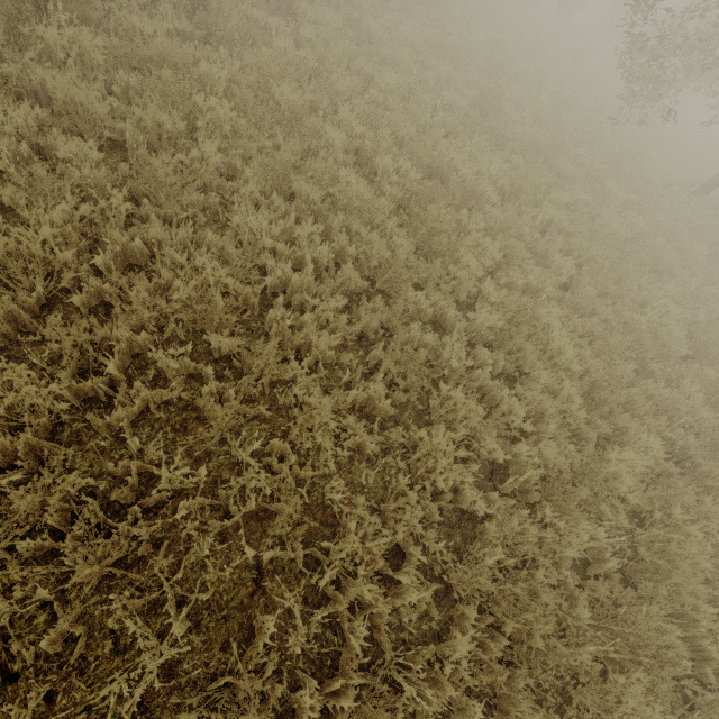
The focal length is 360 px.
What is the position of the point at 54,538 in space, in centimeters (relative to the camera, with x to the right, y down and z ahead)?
(-216, 127, 254)

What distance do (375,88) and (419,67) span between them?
2.04 m

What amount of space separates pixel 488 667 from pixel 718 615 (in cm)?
297

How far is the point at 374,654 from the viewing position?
2.89m

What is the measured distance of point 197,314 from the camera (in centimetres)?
347

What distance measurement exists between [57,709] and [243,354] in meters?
2.64

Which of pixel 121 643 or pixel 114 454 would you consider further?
pixel 114 454

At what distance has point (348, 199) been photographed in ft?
16.7

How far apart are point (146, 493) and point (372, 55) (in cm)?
1063

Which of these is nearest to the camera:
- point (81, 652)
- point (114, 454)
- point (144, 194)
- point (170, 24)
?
point (81, 652)

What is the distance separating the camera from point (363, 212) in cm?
521

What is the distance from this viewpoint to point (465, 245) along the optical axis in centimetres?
543

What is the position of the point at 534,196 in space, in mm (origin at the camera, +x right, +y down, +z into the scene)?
(3829, -3582, 7879)

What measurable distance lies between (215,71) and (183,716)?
7.36m

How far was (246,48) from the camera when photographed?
6.44 meters

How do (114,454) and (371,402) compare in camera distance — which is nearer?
(114,454)

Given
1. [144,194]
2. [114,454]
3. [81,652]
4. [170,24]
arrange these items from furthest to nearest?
[170,24] > [144,194] > [114,454] > [81,652]

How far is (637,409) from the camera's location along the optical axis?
5.40m

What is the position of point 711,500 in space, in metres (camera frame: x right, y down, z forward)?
(4.50, 1.80, 4.59)

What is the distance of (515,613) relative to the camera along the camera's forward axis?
10.2ft

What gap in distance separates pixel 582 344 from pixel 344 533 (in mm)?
4931

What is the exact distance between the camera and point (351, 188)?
204 inches

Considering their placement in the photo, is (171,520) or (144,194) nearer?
(171,520)
